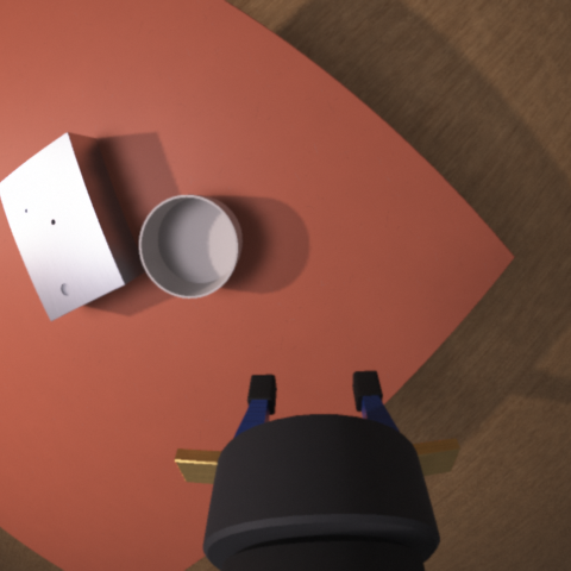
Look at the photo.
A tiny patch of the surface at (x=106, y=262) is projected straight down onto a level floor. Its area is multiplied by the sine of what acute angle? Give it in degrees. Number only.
89

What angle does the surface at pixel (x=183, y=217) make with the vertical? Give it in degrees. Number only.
90

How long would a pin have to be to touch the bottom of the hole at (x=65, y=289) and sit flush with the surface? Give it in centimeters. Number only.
0.4

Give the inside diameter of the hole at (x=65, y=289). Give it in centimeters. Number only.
1.5

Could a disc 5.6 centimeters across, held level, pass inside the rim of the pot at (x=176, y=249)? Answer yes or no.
Yes.

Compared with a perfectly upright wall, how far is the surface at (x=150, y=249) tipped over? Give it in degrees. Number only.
2

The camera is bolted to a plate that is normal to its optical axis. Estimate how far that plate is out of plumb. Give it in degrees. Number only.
75

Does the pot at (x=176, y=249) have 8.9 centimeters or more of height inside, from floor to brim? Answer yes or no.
No.

